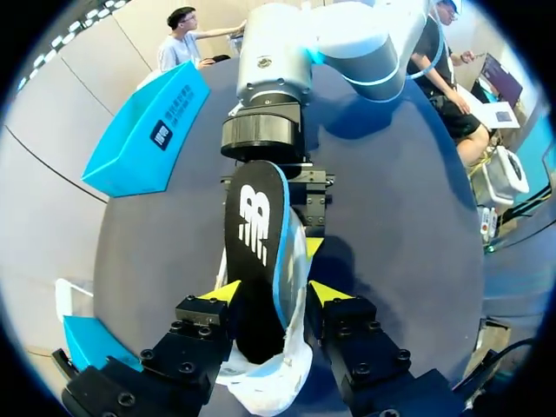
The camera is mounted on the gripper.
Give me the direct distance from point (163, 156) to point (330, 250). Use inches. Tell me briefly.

The straight-line distance between point (163, 156) and point (330, 250) is 14.8 in.

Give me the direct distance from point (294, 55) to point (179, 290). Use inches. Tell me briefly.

The straight-line distance between point (294, 55) and point (179, 290) is 15.0 in.

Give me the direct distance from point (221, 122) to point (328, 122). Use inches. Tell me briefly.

The straight-line distance between point (221, 122) and point (328, 122) is 9.7 in.

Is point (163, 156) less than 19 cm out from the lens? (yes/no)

No.

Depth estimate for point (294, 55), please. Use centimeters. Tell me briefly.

From where the picture was taken, point (294, 55) is about 14.9 cm away.

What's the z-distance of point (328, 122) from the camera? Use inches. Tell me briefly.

Seen from the camera, point (328, 122) lies at a depth of 12.5 in.

